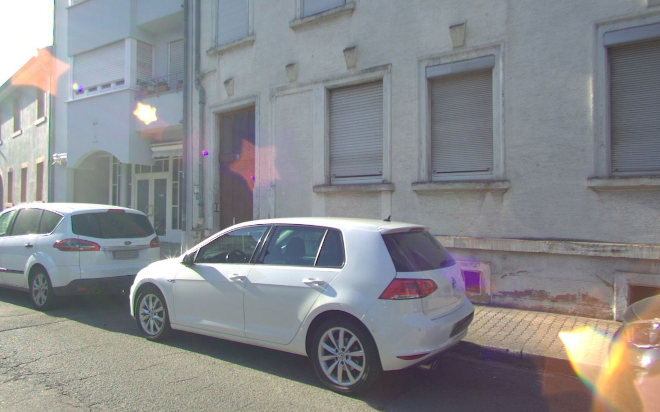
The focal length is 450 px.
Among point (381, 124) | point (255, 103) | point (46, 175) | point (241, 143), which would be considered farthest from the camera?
point (46, 175)

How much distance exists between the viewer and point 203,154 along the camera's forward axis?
33.6 ft

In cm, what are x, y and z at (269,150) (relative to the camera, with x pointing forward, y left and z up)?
(910, 125, 110)

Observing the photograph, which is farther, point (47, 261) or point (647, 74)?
point (47, 261)

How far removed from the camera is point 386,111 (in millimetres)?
7678

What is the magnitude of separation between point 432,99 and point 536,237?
2.59 m

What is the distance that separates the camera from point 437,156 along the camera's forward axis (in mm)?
7369

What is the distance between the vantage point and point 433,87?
738cm

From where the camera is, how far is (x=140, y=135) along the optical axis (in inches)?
462

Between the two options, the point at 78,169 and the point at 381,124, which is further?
the point at 78,169

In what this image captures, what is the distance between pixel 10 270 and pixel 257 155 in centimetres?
478

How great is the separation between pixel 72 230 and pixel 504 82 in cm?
662

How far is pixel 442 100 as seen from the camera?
7270mm

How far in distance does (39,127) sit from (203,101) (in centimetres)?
949

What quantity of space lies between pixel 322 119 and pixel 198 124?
3.50 metres

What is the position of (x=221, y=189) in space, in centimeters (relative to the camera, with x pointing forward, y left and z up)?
(1020, 250, 37)

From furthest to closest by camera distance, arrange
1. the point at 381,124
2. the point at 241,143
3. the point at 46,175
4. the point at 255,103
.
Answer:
the point at 46,175, the point at 241,143, the point at 255,103, the point at 381,124

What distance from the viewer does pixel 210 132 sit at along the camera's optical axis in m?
10.1

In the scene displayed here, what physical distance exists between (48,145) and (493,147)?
47.8 feet

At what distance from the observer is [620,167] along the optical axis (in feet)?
19.8

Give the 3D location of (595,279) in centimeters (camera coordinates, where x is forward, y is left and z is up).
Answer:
(602, -338, -90)

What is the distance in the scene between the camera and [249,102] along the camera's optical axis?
965 cm

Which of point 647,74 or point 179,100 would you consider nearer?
point 647,74
